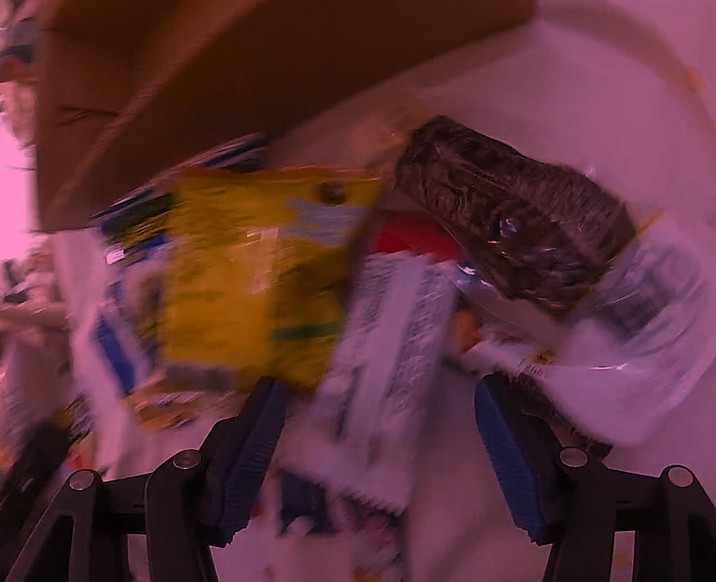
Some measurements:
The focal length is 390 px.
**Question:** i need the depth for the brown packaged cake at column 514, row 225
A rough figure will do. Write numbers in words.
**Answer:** Four inches

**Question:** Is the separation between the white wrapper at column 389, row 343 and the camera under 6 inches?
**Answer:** Yes

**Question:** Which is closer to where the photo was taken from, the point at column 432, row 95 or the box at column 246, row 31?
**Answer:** The box at column 246, row 31

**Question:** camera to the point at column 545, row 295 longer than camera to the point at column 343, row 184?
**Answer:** No

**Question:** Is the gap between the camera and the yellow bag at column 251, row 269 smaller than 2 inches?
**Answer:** No

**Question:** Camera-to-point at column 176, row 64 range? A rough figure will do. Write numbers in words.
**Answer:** Four inches

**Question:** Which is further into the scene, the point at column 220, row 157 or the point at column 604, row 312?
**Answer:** The point at column 220, row 157

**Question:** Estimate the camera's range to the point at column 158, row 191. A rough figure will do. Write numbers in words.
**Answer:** Seven inches

